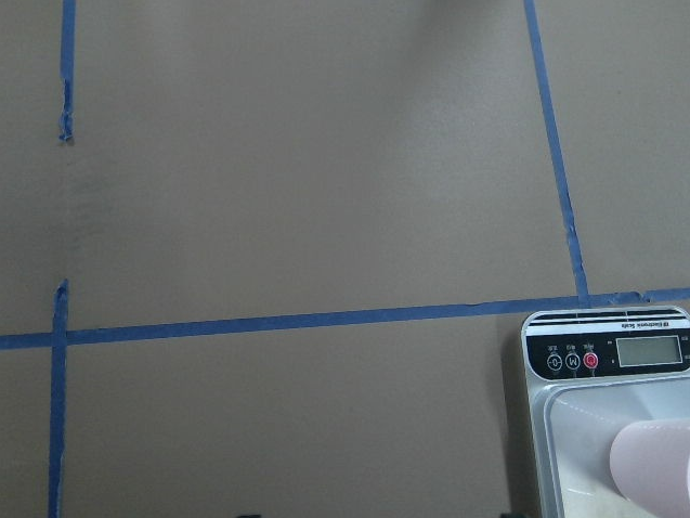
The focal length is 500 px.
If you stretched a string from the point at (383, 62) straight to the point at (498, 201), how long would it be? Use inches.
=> 6.1 inches
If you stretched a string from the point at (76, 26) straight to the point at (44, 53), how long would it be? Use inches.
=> 1.3 inches
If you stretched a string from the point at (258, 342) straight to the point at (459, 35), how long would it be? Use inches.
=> 12.5 inches
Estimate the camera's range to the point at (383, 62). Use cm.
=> 43.3 centimeters
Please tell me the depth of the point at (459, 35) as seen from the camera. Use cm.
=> 44.7 centimeters
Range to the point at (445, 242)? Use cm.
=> 40.8 centimeters
